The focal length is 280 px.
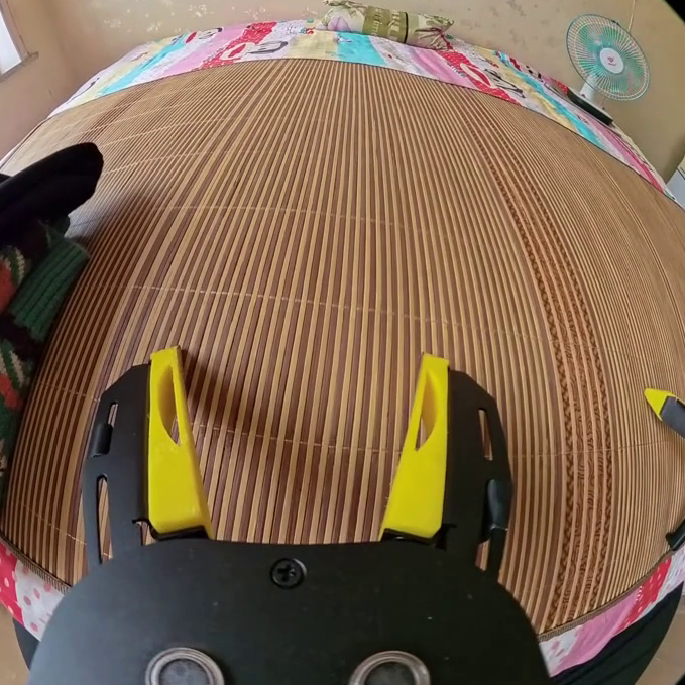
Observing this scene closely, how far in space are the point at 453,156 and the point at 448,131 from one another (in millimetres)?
85

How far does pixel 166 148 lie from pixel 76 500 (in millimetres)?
430

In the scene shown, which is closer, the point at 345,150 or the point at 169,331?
the point at 169,331

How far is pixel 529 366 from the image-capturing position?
8.16 inches

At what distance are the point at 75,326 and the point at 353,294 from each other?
0.246 m

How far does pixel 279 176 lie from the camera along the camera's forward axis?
0.270 meters

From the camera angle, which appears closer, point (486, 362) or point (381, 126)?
point (486, 362)

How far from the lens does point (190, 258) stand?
0.705ft

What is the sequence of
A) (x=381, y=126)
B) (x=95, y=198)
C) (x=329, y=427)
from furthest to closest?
1. (x=381, y=126)
2. (x=95, y=198)
3. (x=329, y=427)

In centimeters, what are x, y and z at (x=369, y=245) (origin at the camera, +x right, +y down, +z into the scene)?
(2.5, -8.3, 23.8)

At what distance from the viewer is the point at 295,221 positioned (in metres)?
0.242

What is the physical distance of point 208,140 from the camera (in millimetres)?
300

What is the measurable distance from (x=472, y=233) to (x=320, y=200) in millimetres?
155

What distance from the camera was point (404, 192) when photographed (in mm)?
275

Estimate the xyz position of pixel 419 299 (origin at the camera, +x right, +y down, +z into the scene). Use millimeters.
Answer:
(61, -34, 221)

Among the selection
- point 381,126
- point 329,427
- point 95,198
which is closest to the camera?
point 329,427

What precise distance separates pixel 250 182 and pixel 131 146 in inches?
10.71

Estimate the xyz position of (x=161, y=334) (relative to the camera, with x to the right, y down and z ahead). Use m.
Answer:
(-0.133, -0.007, 0.183)

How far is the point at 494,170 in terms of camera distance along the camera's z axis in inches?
12.79

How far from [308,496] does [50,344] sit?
25.9 centimetres

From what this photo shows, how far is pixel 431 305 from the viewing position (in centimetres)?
22.0

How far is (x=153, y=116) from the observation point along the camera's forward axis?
0.345 m
